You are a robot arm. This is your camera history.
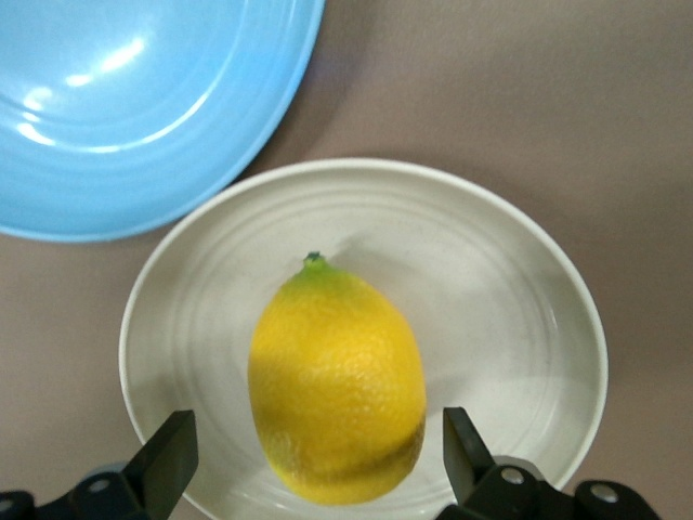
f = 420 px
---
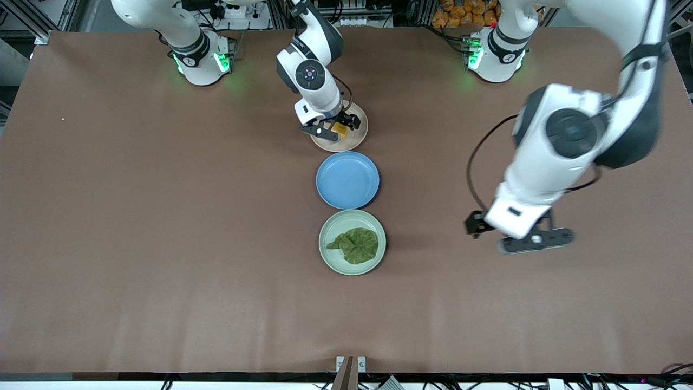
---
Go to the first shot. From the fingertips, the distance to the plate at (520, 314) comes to 89 millimeters.
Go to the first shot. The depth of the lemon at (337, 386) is 136 millimeters.
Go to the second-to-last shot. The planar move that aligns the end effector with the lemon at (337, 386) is 7 millimeters to the right and 23 millimeters up.
